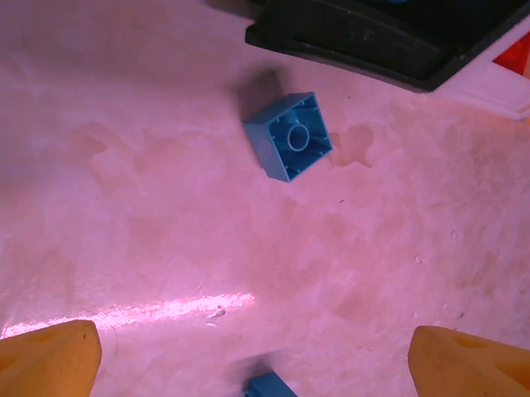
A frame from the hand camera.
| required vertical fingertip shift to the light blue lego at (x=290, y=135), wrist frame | Up by 3 cm. |
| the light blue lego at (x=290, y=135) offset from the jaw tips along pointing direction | 10 cm. |
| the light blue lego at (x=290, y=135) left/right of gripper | Right. |
